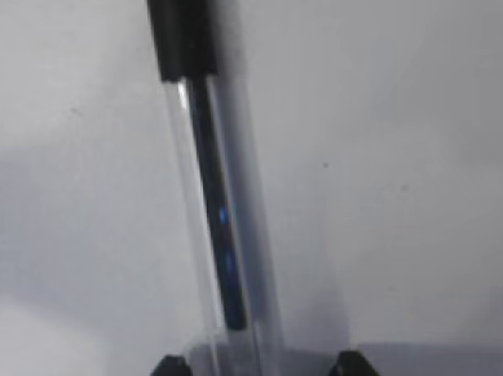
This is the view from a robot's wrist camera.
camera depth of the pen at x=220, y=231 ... 12 centimetres
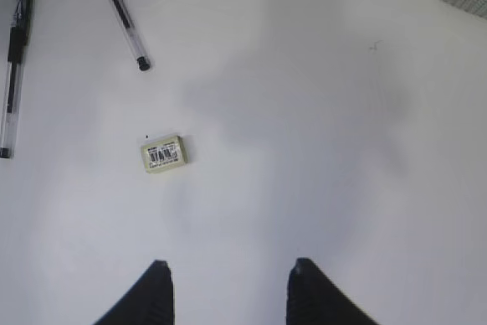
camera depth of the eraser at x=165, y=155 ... 32 centimetres
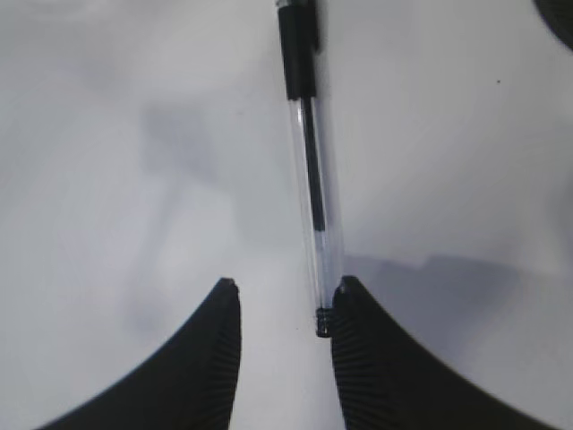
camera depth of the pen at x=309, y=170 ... 16 centimetres
